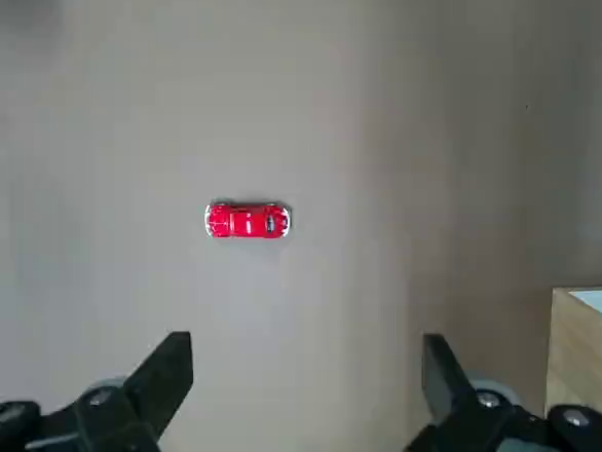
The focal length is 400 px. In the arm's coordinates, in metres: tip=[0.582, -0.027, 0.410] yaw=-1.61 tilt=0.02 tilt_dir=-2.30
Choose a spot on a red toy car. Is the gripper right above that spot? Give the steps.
Red toy car: at (229, 220)
Where the gripper would land: (324, 206)
Gap right in the picture ≈ -0.129 m
Gap up in the picture ≈ -0.015 m
Picture right, in the arm's axes = (cos(yaw), sin(yaw)) = (cos(-1.61), sin(-1.61)) = (-0.039, -0.999)
Picture up, in the arm's axes = (-sin(yaw), cos(yaw)) = (0.999, -0.039)
Move = gap right · picture right + gap up · picture up = -0.129 · (-0.039, -0.999) + (-0.015) · (0.999, -0.039) = (-0.010, 0.129) m
Goal = tip + move = (0.582, -0.027) + (-0.010, 0.129) = (0.572, 0.102) m
Distance to move = √((-0.010)² + 0.129²) = 0.129 m
Lined up (within 0.02 m)? 0.129 ≥ 0.02, so no
